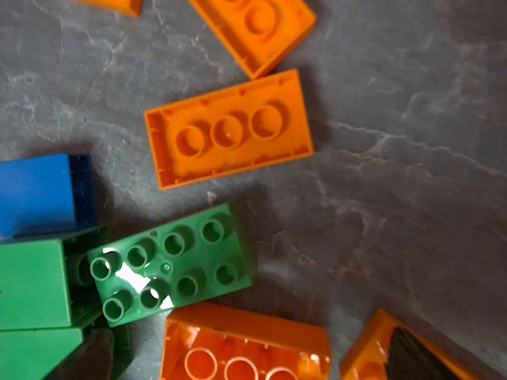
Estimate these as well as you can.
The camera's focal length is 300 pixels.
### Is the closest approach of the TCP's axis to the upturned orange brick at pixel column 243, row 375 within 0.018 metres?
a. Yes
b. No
b.

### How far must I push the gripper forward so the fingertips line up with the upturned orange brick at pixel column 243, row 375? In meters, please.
0.011 metres.

